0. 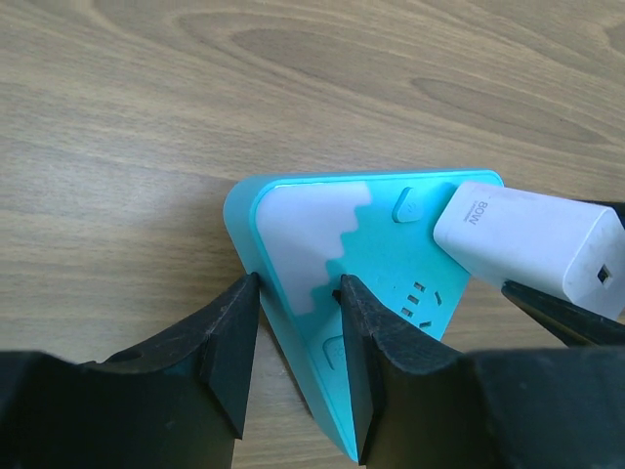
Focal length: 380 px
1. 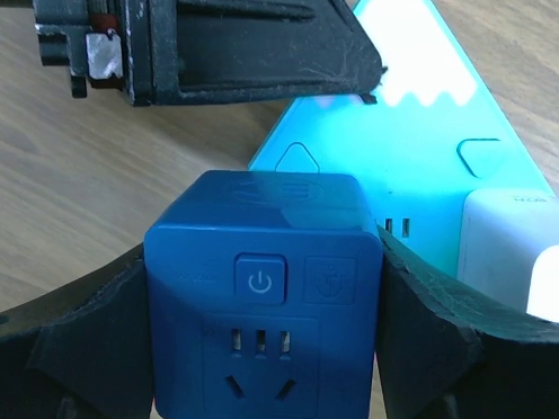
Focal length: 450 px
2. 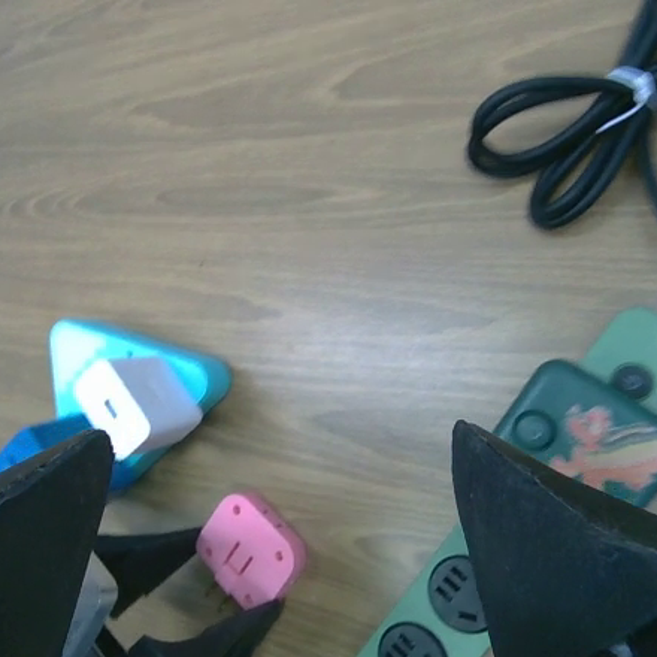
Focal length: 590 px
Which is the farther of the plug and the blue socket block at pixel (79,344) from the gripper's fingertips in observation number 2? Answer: the blue socket block
